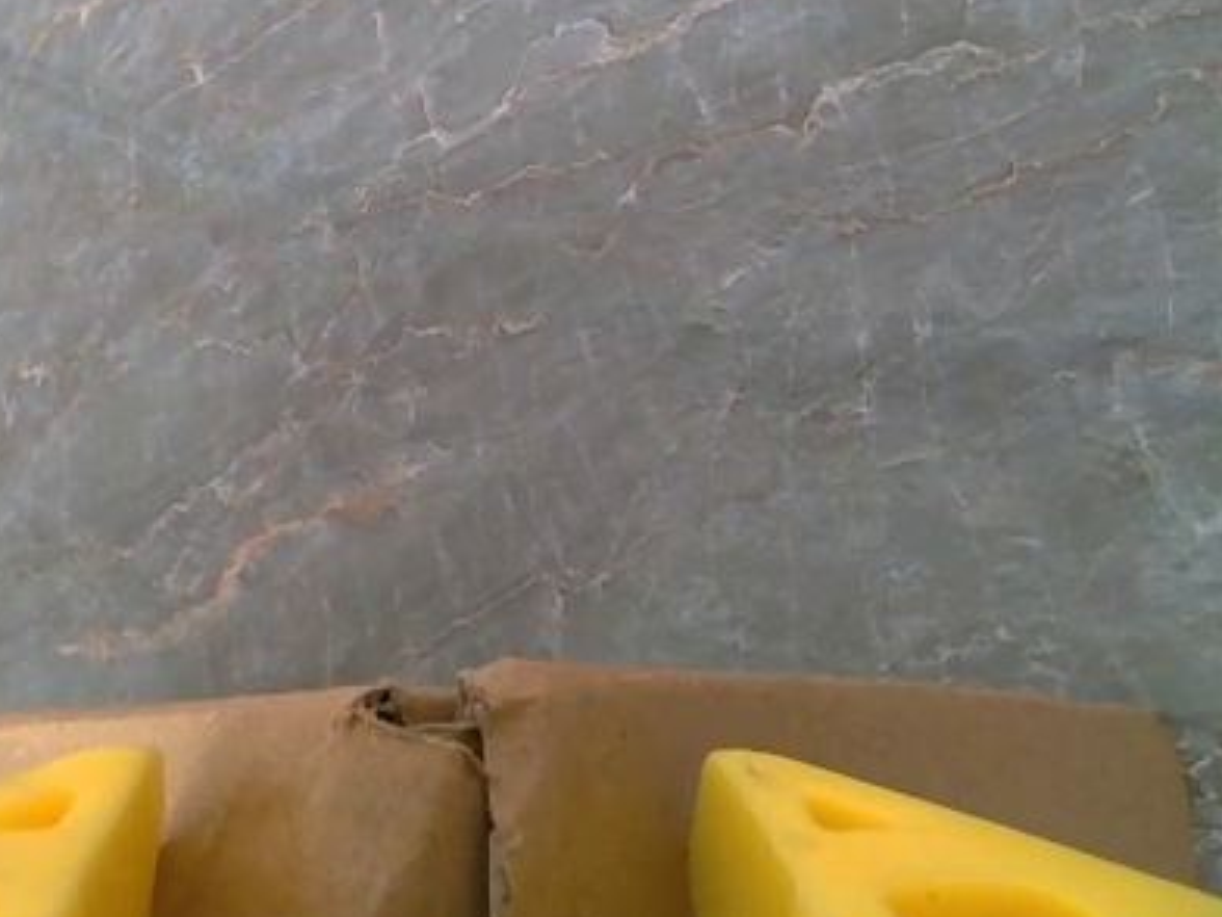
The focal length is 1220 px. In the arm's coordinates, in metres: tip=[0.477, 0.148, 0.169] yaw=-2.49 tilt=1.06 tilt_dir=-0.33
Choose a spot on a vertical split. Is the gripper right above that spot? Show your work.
Vertical split: at (481, 865)
Where the gripper would land: (444, 810)
Error right in the image ≈ 0.008 m
Error up in the image ≈ -0.004 m
Image right, in the arm's axes = (cos(yaw), sin(yaw)) = (cos(-2.49), sin(-2.49)) = (-0.795, -0.606)
Image up, in the arm's axes = (-sin(yaw), cos(yaw)) = (0.606, -0.795)
Move = error right × image right + error up × image up = 0.008 × (-0.795, -0.606) + (-0.004) × (0.606, -0.795) = (-0.009, -0.002) m
Target = tip + move = (0.477, 0.148) + (-0.009, -0.002) = (0.468, 0.146) m
Length of the move = √((-0.009)² + (-0.002)²) = 0.009 m
Lined up (within 0.02 m)? 0.009 < 0.02, so yes
